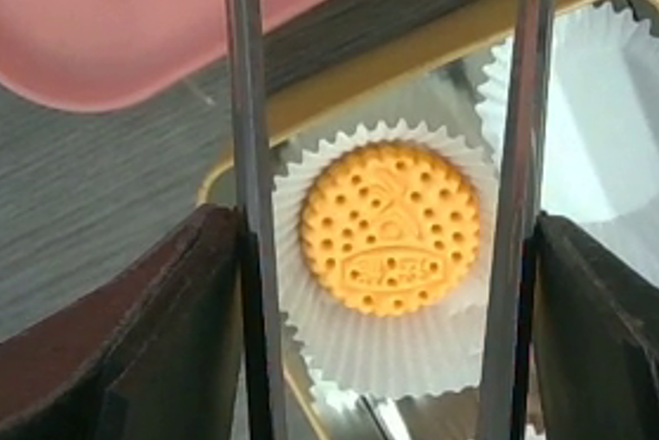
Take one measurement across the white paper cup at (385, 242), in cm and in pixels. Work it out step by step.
Real size ≈ 7.2 cm
Edge pixels: (385, 126), (385, 396)
Size in the image = 396 − 126 = 270 px
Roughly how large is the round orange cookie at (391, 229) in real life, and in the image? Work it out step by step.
Real size ≈ 4.7 cm
Edge pixels: (301, 229), (478, 229)
Size in the image = 478 − 301 = 177 px
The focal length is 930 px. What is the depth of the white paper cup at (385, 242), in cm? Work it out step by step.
Distance from the camera = focal length × real size ÷ size in the image = 930 × 7.2 ÷ 270 = 24.8 cm
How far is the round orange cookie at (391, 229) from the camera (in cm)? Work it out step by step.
Distance from the camera = focal length × real size ÷ size in the image = 930 × 4.7 ÷ 177 = 24.7 cm
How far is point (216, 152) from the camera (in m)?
0.26
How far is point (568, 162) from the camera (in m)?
0.24
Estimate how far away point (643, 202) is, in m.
0.24
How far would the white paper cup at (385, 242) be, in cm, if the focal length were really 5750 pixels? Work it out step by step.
Distance from the camera = focal length × real size ÷ size in the image = 5750 × 7.2 ÷ 270 = 153.3 cm
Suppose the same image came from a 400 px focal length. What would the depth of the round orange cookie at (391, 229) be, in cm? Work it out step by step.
Distance from the camera = focal length × real size ÷ size in the image = 400 × 4.7 ÷ 177 = 10.6 cm
